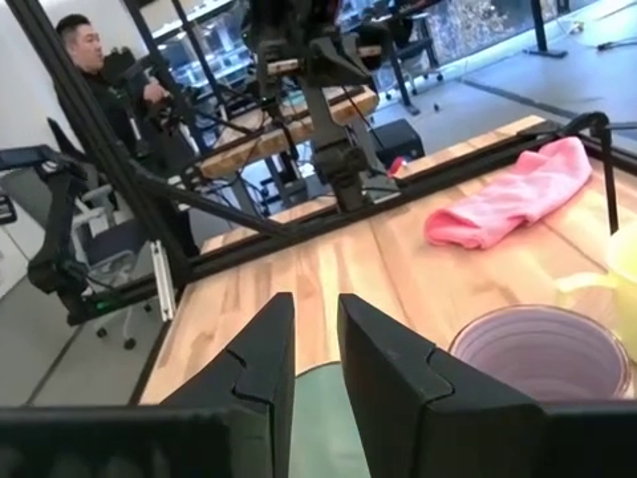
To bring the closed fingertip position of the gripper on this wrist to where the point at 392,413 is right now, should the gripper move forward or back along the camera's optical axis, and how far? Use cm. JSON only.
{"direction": "back", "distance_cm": 3.6}

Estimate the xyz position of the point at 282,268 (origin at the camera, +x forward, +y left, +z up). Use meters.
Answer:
(0.757, 0.065, -0.052)

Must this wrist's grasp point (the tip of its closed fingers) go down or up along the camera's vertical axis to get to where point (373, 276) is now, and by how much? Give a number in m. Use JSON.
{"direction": "down", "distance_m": 0.036}

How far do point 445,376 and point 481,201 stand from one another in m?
0.65

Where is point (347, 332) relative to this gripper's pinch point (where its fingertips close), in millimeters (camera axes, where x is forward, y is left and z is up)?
(-11, -5, -3)

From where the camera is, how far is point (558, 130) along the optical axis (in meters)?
0.76

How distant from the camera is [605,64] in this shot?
3439 millimetres

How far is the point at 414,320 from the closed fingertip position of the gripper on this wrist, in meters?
0.43

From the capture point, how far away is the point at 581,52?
3.88 meters

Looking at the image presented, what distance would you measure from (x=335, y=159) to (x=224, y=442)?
2.385ft

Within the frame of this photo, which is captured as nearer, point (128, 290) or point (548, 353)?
point (548, 353)

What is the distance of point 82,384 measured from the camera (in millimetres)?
2229

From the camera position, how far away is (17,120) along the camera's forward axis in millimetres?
3715

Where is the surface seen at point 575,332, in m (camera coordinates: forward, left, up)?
(0.257, -0.146, -0.053)

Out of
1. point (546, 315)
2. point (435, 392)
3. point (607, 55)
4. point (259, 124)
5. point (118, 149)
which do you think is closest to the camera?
point (435, 392)

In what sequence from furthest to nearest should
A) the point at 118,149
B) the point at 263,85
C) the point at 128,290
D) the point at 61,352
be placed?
1. the point at 61,352
2. the point at 128,290
3. the point at 118,149
4. the point at 263,85

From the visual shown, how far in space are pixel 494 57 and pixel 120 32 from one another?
143.71 inches

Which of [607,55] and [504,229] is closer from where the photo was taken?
[504,229]

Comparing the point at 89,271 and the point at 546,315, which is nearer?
the point at 546,315

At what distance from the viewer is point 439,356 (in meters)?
0.07

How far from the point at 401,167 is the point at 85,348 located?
245.5 centimetres

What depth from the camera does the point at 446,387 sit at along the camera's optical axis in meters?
0.07

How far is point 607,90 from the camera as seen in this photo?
119.12 inches

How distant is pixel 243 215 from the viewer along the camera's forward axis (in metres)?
0.79

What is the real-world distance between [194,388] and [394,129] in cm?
252.7

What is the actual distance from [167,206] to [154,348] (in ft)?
0.93

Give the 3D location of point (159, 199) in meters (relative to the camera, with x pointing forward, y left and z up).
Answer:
(0.800, 0.301, 0.075)
